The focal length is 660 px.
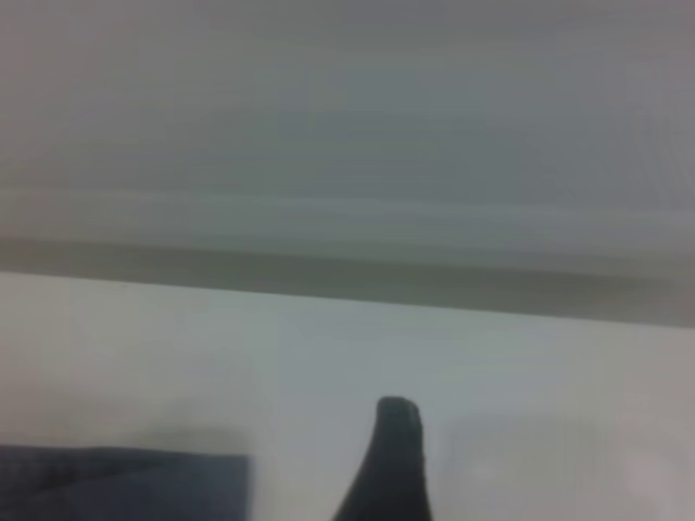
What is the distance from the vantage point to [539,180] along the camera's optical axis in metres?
0.494

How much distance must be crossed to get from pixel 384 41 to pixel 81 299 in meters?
0.341

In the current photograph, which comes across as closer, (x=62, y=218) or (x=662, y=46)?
(x=662, y=46)

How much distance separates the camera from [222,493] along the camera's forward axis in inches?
18.83

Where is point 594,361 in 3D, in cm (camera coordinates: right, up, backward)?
(19.6, -7.4, -51.6)

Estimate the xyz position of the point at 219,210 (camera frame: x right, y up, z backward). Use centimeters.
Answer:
(-10.6, 5.0, -57.6)

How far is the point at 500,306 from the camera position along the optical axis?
0.637 meters

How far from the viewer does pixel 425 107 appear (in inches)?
16.92

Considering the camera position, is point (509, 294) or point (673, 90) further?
point (509, 294)

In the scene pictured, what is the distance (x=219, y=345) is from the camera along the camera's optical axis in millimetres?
538

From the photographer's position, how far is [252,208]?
1.866 ft

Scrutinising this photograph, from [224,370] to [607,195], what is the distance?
32.6cm

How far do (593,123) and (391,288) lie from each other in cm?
29.3

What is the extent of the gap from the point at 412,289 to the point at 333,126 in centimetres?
25.7

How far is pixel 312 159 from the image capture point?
494mm

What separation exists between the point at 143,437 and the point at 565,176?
14.67 inches

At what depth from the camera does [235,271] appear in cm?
67.7

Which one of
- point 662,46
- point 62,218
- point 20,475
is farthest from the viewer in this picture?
point 62,218

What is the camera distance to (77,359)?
1.772 ft

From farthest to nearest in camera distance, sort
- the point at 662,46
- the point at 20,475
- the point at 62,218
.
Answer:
the point at 62,218, the point at 20,475, the point at 662,46

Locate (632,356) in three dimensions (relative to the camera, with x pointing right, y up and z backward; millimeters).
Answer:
(226, -70, -516)

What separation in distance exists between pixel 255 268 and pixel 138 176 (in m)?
0.173

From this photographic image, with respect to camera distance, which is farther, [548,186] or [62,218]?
[62,218]
